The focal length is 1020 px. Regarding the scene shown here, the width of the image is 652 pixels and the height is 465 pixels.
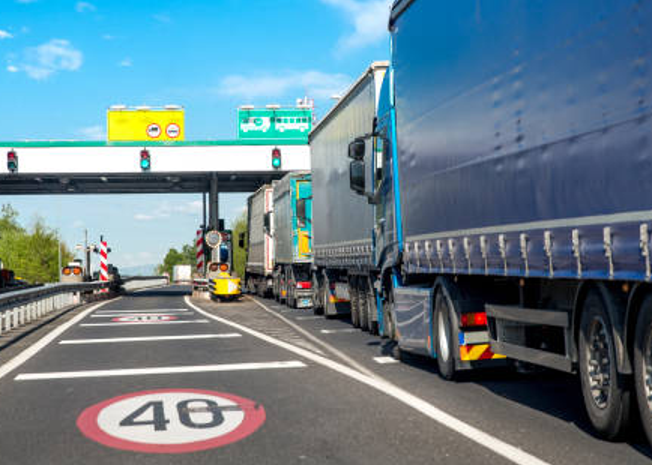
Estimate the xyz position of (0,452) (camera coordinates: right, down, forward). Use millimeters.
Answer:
(-2167, 1468, 6978)

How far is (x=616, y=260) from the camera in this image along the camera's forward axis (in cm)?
606

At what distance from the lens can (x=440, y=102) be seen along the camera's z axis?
32.0ft

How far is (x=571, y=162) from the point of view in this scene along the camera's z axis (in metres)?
6.71

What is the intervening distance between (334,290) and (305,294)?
4.98 meters

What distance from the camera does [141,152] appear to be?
45.9m

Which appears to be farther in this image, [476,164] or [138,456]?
[476,164]

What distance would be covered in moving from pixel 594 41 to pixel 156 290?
53.8 metres

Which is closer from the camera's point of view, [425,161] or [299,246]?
[425,161]

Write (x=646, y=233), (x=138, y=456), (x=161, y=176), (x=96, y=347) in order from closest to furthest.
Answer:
(x=646, y=233), (x=138, y=456), (x=96, y=347), (x=161, y=176)

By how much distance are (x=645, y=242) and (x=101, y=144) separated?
137ft

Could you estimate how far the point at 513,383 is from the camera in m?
10.0

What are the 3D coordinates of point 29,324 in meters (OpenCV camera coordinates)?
(-6.12, 1.90, 21.49)

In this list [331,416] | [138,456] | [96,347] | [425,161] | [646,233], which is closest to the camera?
[646,233]

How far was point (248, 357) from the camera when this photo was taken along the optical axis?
13051 mm

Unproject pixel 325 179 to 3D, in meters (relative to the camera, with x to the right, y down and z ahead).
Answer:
(-0.01, -1.04, 19.90)

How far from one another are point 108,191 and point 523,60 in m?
51.5

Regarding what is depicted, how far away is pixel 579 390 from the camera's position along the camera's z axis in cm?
936

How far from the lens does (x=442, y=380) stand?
10398 mm

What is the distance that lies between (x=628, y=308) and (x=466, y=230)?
310 centimetres

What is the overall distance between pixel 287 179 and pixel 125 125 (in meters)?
28.7

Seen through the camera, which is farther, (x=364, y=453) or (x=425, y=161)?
(x=425, y=161)

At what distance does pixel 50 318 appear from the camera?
937 inches
